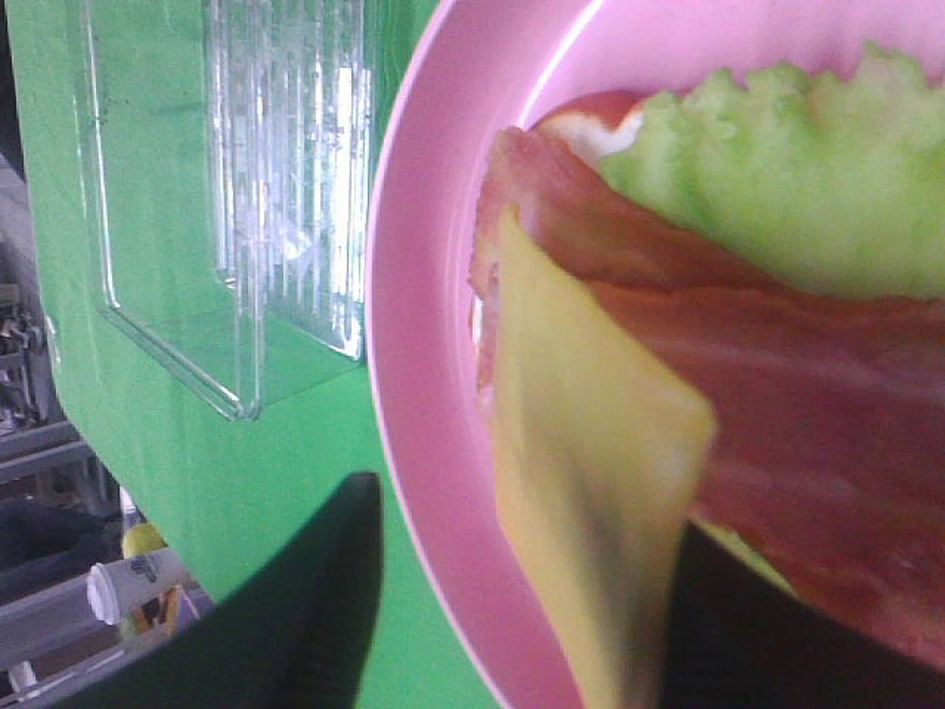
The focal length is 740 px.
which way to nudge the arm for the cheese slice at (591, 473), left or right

Right

